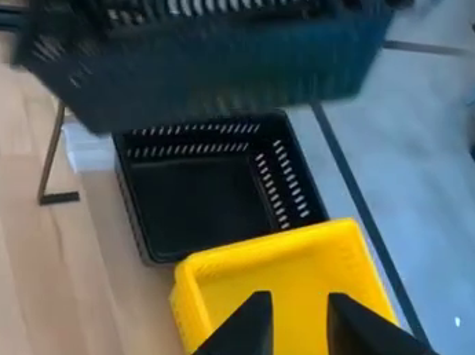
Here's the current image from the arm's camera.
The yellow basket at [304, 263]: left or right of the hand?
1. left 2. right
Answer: 2
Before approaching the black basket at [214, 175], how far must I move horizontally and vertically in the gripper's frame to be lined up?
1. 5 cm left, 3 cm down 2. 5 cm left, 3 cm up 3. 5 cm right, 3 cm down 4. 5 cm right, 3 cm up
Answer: 1
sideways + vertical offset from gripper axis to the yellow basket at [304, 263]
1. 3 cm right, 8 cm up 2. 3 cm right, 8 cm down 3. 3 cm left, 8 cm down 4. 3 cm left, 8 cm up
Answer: 2
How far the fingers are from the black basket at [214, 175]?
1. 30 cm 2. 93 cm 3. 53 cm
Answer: 1
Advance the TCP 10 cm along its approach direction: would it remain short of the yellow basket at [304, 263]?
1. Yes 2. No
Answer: 1
